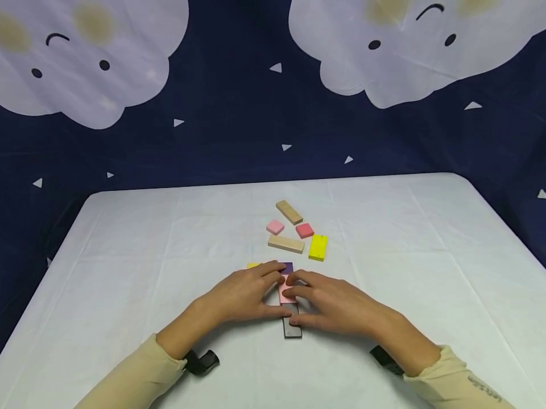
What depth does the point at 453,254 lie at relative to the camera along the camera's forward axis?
590 millimetres

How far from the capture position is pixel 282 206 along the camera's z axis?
0.666 metres

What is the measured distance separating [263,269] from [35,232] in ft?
1.828

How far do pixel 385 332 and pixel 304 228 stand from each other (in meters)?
0.283

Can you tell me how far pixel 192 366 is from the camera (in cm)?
39.9

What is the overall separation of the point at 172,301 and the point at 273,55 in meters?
0.548

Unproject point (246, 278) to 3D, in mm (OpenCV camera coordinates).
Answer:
(-45, 139, 451)

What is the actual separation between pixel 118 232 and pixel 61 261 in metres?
0.138

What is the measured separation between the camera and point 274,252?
580 mm

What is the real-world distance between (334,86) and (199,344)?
1.871 ft

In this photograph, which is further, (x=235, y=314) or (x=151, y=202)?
(x=151, y=202)

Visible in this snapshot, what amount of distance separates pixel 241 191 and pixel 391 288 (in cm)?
41.7

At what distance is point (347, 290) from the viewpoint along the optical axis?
0.437m

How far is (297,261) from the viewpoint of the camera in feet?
1.840

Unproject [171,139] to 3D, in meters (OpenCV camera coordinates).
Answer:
(-0.236, -0.170, 0.599)

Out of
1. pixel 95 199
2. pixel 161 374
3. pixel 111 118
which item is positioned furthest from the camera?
pixel 95 199

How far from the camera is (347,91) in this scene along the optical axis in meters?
0.537

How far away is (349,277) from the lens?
0.545m

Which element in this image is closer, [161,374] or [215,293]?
[161,374]

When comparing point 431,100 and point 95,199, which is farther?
point 95,199

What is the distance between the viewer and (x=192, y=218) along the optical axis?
0.649 m

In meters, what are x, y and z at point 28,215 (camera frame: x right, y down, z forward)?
(-0.576, 0.030, 0.559)

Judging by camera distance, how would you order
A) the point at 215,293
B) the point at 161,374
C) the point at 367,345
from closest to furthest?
1. the point at 161,374
2. the point at 215,293
3. the point at 367,345
